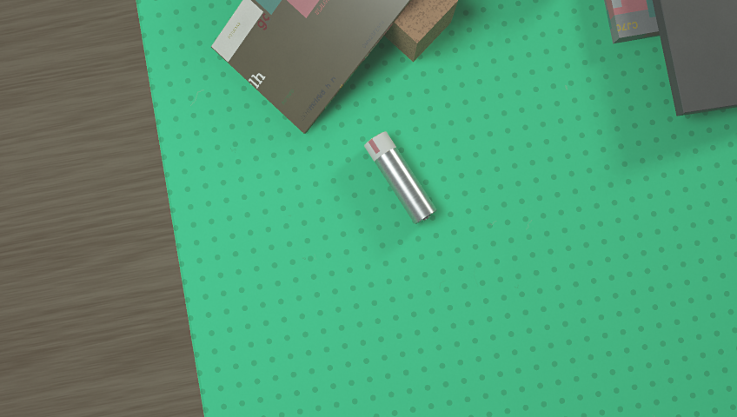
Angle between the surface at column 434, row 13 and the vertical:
90°
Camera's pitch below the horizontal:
85°
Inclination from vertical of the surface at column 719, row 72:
82°
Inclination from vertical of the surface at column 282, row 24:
63°
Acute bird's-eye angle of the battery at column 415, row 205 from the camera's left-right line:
57°
